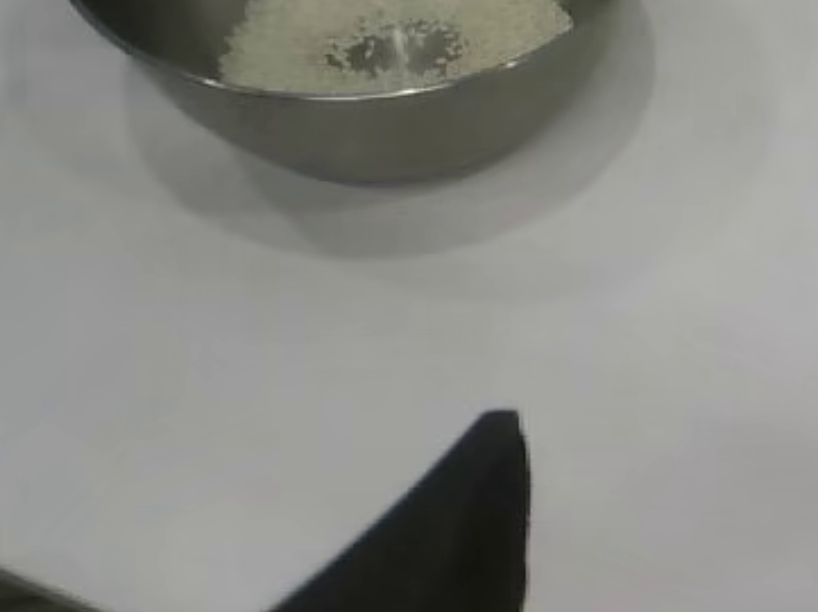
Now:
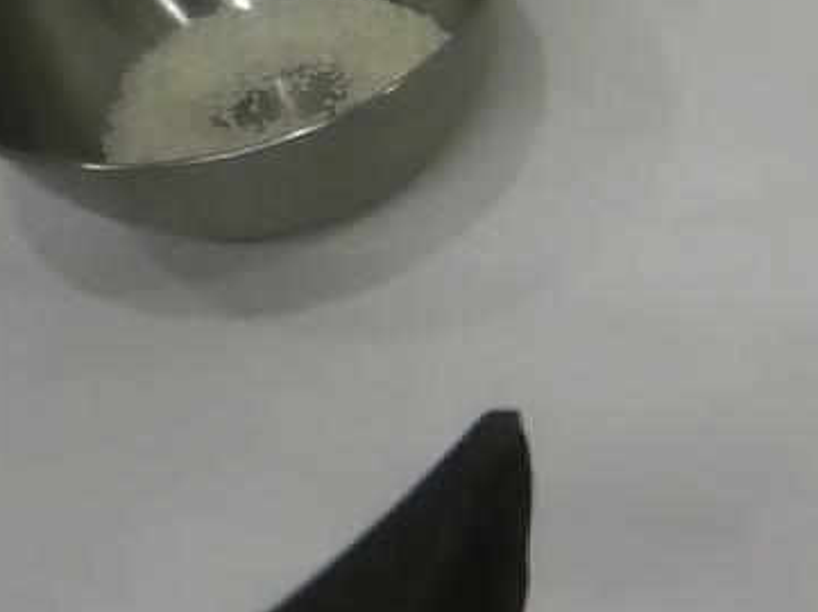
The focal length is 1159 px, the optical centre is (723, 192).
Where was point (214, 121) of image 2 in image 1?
[328, 60]
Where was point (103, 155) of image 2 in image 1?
[218, 73]
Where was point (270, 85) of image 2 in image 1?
[388, 34]
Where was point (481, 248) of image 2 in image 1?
[563, 232]
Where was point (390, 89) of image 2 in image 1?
[510, 64]
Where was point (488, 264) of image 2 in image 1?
[567, 249]
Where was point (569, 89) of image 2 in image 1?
[675, 92]
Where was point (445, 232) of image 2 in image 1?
[531, 209]
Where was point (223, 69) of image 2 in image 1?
[346, 9]
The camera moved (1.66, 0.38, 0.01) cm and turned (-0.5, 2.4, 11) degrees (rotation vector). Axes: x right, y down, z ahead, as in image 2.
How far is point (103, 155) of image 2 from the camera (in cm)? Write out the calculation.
In image 1: (218, 73)
Lens distortion: small
Without the rotation = (218, 73) rotated by (0.5, -2.4, -11) degrees = (144, 166)
Disparity in x = 144 - 103 = 41 px
Pixels from centre = 144 - 723 = -579 px
Depth = (focal length * move right - pixels from centre * move ahead) / disparity = (1159 * 1.66 - (-579) * 0.01) / 41 = (1923.94 - (-5.79)) / 41 = 1929.73 / 41 = 47.1 cm
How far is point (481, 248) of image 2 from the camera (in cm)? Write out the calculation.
In image 1: (563, 232)
Lens distortion: small
Without the rotation = (563, 232) rotated by (0.5, -2.4, -11) degrees = (523, 257)
Disparity in x = 523 - 481 = 42 px
Pixels from centre = 523 - 723 = -200 px
Depth = (focal length * move right - pixels from centre * move ahead) / disparity = (1159 * 1.66 - (-200) * 0.01) / 42 = (1923.94 - (-2)) / 42 = 1925.94 / 42 = 45.9 cm
